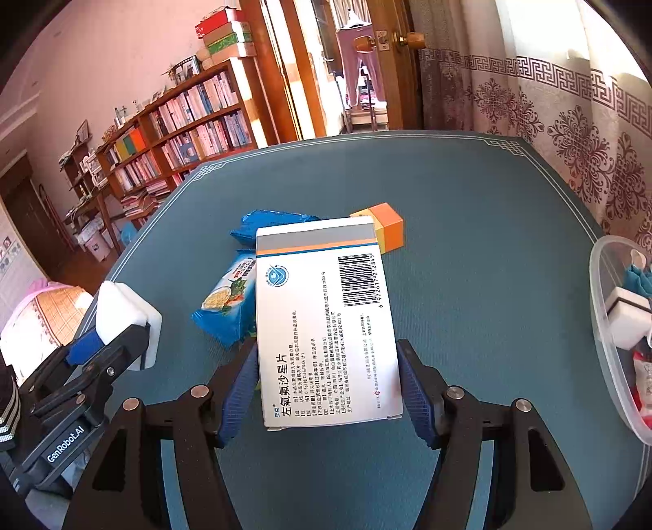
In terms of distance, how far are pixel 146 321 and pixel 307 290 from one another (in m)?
0.105

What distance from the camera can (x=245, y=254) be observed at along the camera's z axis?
0.755ft

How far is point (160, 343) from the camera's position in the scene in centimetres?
21.1

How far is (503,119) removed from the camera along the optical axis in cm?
49.1

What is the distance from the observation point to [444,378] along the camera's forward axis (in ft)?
0.471

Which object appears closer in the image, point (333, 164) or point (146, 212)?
point (333, 164)

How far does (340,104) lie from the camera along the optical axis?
2.574 meters

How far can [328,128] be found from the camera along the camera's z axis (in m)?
2.381

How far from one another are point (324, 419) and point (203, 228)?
0.329 m

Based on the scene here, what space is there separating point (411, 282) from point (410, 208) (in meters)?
0.106

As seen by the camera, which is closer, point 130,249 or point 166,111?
point 130,249

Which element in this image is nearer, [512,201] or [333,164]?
[512,201]

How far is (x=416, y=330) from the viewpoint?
171 millimetres

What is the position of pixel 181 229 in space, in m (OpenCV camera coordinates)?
(-0.233, -0.075, 0.353)

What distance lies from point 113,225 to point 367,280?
2.788 meters

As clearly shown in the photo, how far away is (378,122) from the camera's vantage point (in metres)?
2.772

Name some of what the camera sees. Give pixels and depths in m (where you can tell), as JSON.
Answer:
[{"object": "medicine box", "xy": [326, 318], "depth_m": 0.109}, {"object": "clear bin", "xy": [603, 326]}]

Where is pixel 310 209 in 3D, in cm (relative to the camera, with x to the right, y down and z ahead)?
(-1.9, -8.1, 30.0)
